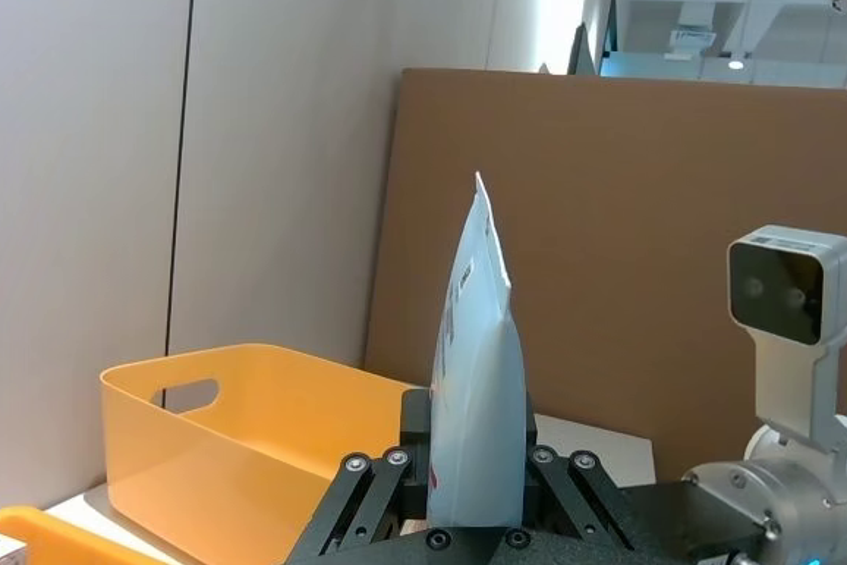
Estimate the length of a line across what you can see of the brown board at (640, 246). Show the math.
Physical size ≈ 50.9 cm
Edge pixels: (629, 431), (651, 81)
Size in pixels = √((651 − 629)² + (431 − 81)²) = 351 px
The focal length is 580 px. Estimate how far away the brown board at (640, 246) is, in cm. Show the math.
Depth = focal length × physical size ÷ size in pixels = 580 × 50.9 ÷ 351 = 84.1 cm
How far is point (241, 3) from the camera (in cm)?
57.9
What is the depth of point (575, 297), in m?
0.877
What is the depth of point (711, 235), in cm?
79.6
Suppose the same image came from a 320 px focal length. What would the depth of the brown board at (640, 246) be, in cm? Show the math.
Depth = focal length × physical size ÷ size in pixels = 320 × 50.9 ÷ 351 = 46.4 cm
